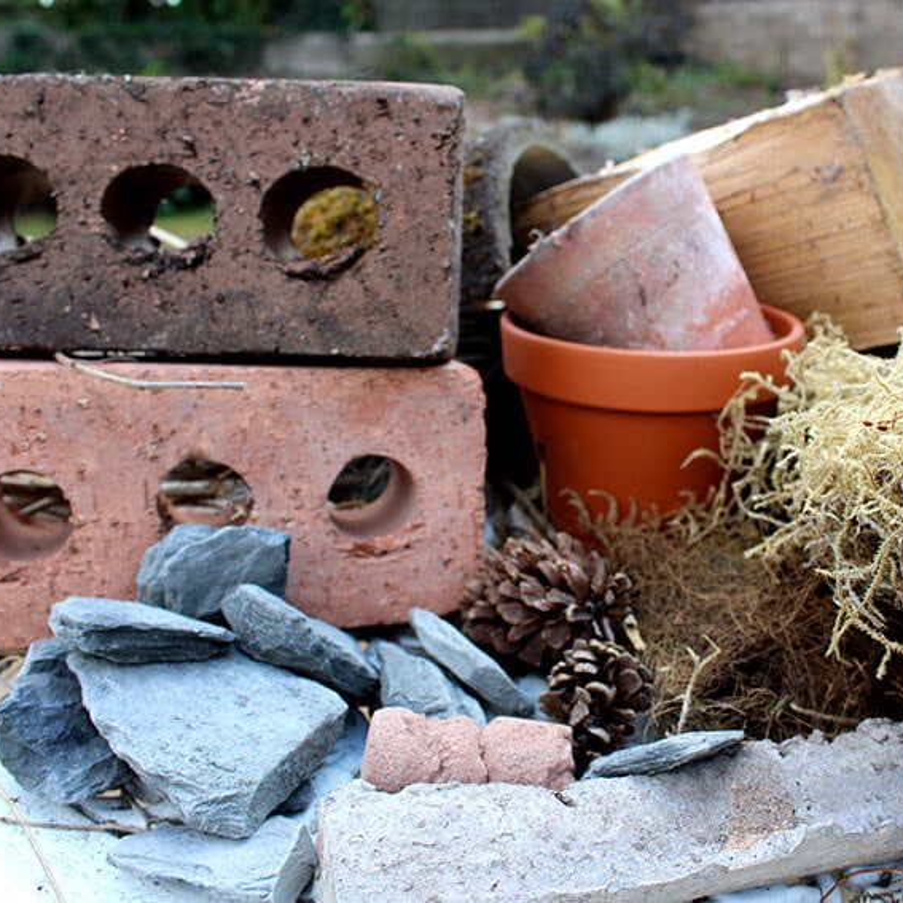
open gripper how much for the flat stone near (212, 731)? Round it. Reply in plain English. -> The width across the flat stone near (212, 731) works out to 8 cm.
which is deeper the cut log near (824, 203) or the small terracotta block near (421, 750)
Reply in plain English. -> Out of the cut log near (824, 203) and the small terracotta block near (421, 750), the one further from the camera is the cut log.
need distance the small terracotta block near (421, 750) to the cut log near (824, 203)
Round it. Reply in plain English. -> The Euclidean distance from the small terracotta block near (421, 750) to the cut log near (824, 203) measures 30 cm.
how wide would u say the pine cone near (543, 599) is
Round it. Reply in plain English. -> The span of the pine cone near (543, 599) from edge to edge is 6 cm.
